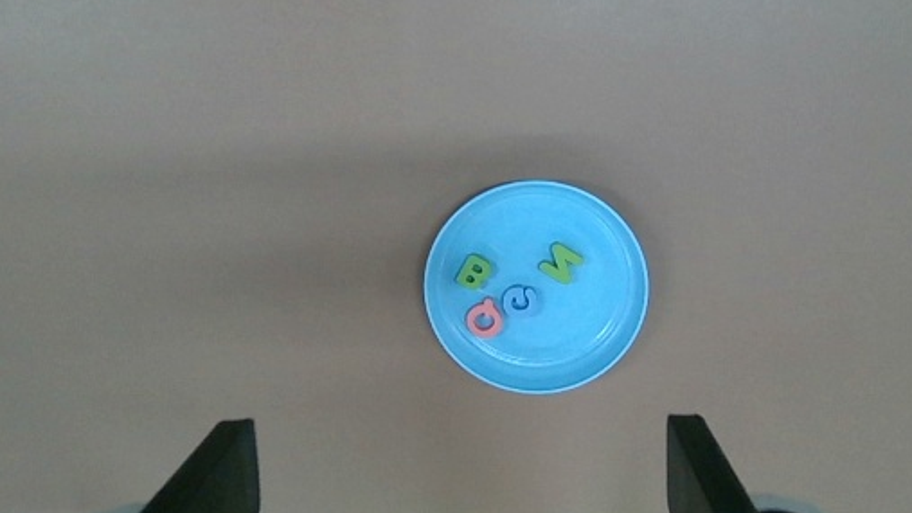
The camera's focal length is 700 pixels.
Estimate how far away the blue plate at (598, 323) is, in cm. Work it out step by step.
Physical size ≈ 19.9 cm
Edge pixels: (423, 287), (648, 287)
Size in the image = 648 − 423 = 225 px
Distance = focal length × physical size / size in the image = 700 × 19.9 / 225 = 61.9 cm
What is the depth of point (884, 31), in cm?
58.6
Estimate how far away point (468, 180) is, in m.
0.625
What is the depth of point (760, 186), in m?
0.615
